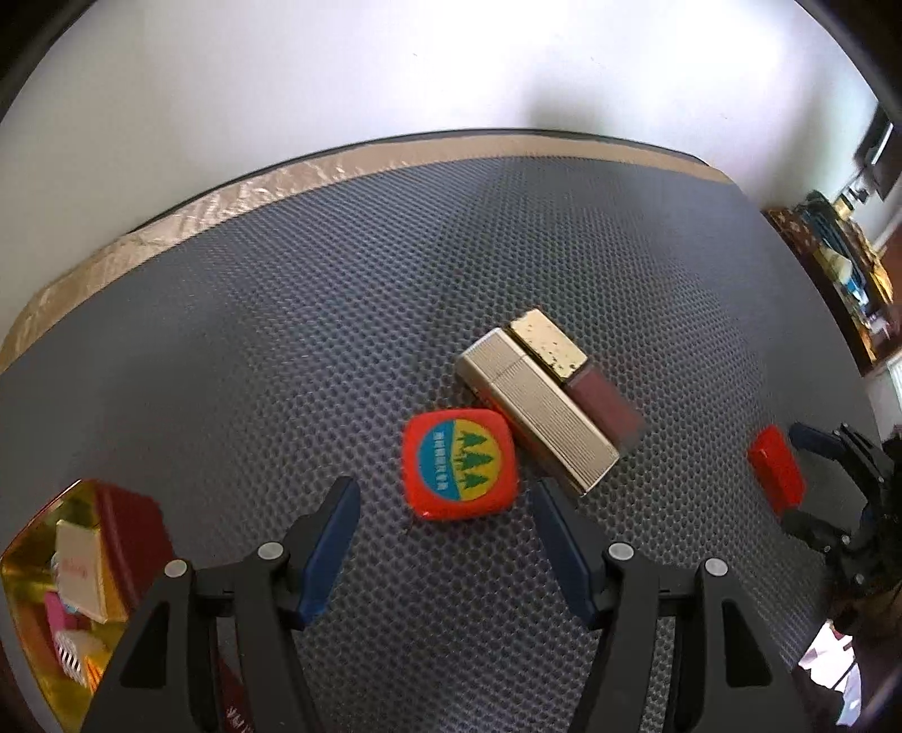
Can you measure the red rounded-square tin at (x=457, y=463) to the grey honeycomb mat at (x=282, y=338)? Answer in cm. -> 11.3
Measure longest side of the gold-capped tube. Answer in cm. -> 3.7
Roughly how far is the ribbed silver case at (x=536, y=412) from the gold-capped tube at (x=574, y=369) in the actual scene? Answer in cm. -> 3.0
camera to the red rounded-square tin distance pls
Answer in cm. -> 13.7
